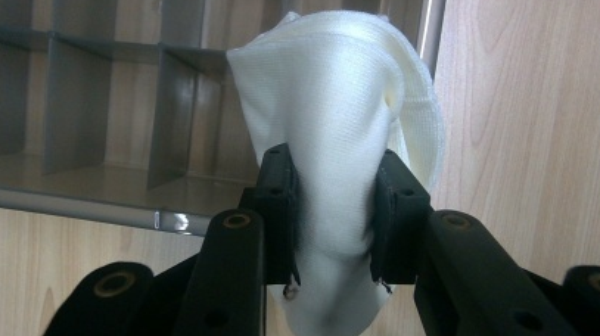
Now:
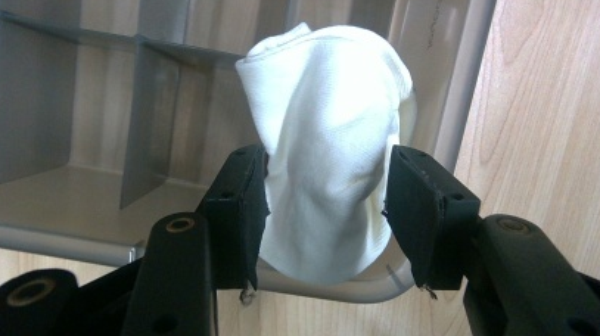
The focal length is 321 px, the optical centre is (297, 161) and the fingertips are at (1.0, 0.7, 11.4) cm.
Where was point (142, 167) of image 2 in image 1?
[165, 161]
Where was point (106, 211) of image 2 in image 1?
[135, 199]
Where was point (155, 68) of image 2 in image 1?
[175, 73]
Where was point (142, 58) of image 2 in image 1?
[164, 63]
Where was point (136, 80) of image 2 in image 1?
[159, 83]
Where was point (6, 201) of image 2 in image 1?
[55, 183]
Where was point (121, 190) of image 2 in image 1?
[147, 182]
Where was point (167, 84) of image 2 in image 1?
[186, 89]
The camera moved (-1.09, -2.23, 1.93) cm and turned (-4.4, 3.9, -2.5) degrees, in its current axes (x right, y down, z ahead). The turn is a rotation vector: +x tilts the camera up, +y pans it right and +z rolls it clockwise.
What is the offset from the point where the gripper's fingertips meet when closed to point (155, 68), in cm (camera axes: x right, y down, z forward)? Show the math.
Match in image 1: (175, 73)
Lens distortion: small
Without the rotation = (175, 73) rotated by (4.4, -3.9, 2.5) degrees = (151, 37)
Shift in y = 37 − 68 = -31 px
Pixels from centre = 37 − 161 = -124 px
Depth = (focal length × move down − pixels from centre × move ahead) ÷ shift = (321 × (-2.23) − (-124) × 1.93) ÷ (-31) = (-715.83 − (-239.32)) ÷ (-31) = -476.51 ÷ (-31) = 15.4 cm
Right of the camera = (x − centre x) × depth ÷ focal length = (155 − 297) × 15.4 ÷ 321 = -6.8 cm
Down from the camera = (y − centre y) × depth ÷ focal length = (68 − 161) × 15.4 ÷ 321 = -4.5 cm
Offset = (right, down, depth) − fingertips = (-6.8, -4.5, 15.4) − (1.0, 0.7, 11.4) = (-7.8, -5.2, 4.0) cm
Between the fingers? no
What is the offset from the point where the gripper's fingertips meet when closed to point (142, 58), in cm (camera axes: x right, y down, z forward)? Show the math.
Match in image 1: (164, 63)
Lens distortion: small
Without the rotation = (164, 63) rotated by (4.4, -3.9, 2.5) degrees = (139, 25)
Shift in y = 25 − 58 = -33 px
Pixels from centre = 25 − 161 = -136 px
Depth = (focal length × move down − pixels from centre × move ahead) ÷ shift = (321 × (-2.23) − (-136) × 1.93) ÷ (-33) = (-715.83 − (-262.48)) ÷ (-33) = -453.35 ÷ (-33) = 13.7 cm
Right of the camera = (x − centre x) × depth ÷ focal length = (142 − 297) × 13.7 ÷ 321 = -6.6 cm
Down from the camera = (y − centre y) × depth ÷ focal length = (58 − 161) × 13.7 ÷ 321 = -4.4 cm
Offset = (right, down, depth) − fingertips = (-6.6, -4.4, 13.7) − (1.0, 0.7, 11.4) = (-7.6, -5.1, 2.3) cm
Between the fingers? no
